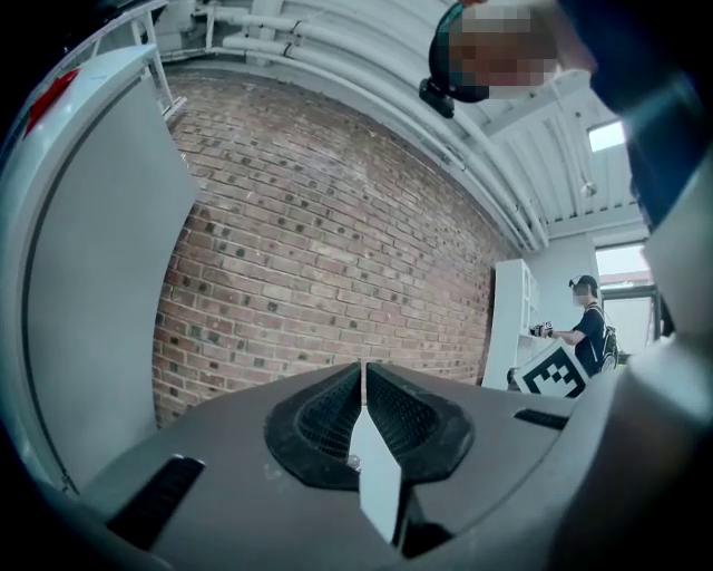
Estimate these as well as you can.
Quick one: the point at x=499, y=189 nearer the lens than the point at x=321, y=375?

no

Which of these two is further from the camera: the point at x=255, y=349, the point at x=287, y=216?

point at x=287, y=216

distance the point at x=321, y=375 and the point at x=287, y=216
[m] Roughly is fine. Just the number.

0.72

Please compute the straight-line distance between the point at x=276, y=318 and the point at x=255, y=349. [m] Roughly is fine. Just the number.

0.15

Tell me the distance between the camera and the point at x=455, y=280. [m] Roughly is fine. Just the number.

1.10

